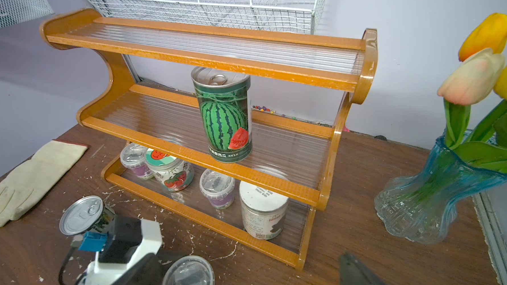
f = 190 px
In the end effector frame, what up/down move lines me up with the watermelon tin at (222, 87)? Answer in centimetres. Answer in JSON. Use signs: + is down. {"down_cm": -5.7}
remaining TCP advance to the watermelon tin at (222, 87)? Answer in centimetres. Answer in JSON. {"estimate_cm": 16.3}
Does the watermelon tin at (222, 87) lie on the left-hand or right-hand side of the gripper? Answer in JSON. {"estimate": "left"}
